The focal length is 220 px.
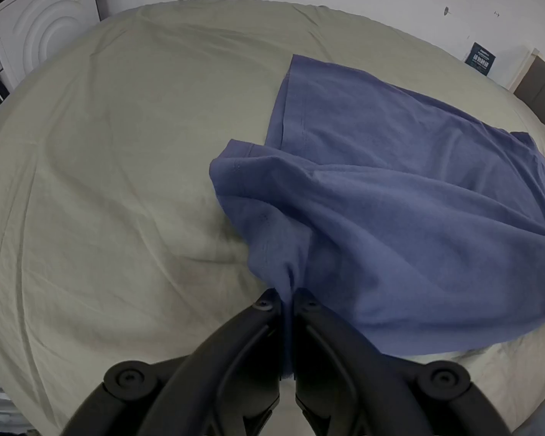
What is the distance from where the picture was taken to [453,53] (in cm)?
57.2

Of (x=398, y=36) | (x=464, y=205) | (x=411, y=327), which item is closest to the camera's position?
(x=411, y=327)

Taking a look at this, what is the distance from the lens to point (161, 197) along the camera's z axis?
0.139 metres

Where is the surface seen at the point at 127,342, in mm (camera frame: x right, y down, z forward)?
(-87, 76, 99)

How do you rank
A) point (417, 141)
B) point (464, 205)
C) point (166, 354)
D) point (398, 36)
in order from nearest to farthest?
point (166, 354) → point (464, 205) → point (417, 141) → point (398, 36)

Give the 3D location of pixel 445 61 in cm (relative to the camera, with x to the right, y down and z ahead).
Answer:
(53.6, -47.4, 40.2)

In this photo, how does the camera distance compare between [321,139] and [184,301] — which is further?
[321,139]

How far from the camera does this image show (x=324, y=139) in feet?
0.545

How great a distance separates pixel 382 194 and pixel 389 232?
0.088 ft

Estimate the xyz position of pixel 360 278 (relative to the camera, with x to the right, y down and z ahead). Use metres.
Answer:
(0.052, 0.037, 0.122)

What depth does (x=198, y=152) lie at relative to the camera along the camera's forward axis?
15.6cm

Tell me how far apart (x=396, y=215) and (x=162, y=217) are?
0.158 metres

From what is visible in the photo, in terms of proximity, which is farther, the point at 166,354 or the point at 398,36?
the point at 398,36

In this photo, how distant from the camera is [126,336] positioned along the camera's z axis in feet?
0.329

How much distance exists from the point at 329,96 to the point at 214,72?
13.4 centimetres

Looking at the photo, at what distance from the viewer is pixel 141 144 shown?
158mm

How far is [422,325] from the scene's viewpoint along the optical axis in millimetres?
121

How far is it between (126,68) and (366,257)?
368mm

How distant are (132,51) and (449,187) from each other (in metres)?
0.475

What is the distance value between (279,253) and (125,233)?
0.104 metres

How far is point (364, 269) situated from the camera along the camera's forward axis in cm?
12.2

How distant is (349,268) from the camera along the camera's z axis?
0.124m

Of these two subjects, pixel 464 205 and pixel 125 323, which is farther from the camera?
pixel 464 205
